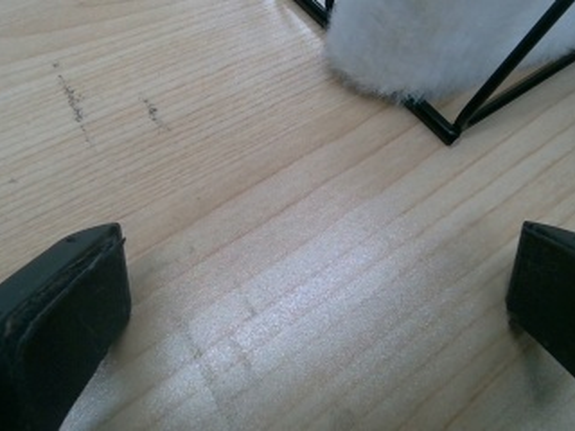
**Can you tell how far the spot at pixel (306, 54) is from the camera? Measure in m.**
The spot at pixel (306, 54) lies at roughly 0.135 m from the camera.

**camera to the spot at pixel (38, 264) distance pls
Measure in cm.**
Relative to the camera, the spot at pixel (38, 264) sits at a depth of 6.5 cm.

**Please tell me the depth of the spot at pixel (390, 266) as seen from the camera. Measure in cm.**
The spot at pixel (390, 266) has a depth from the camera of 10.2 cm.

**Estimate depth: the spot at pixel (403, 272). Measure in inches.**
The spot at pixel (403, 272) is at a depth of 4.0 in.

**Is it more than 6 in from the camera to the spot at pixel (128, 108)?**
no

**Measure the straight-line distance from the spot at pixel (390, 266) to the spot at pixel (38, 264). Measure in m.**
The spot at pixel (390, 266) and the spot at pixel (38, 264) sit about 0.079 m from each other.

